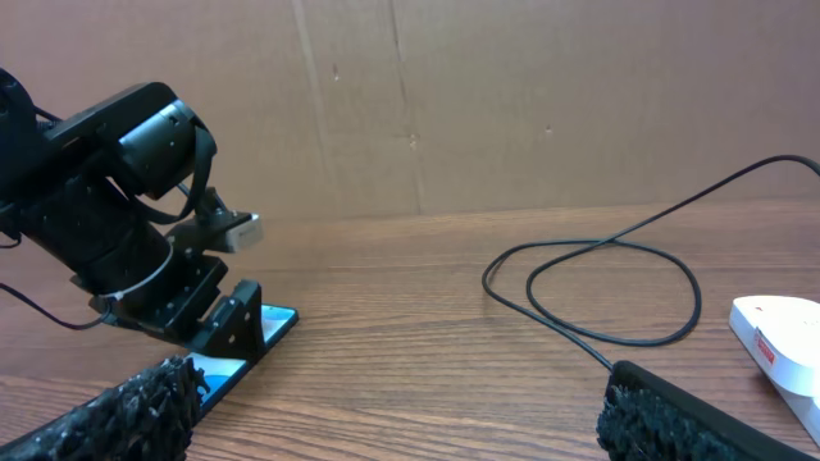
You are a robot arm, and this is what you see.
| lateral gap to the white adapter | right by 236 mm |
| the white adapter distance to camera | 253 mm |
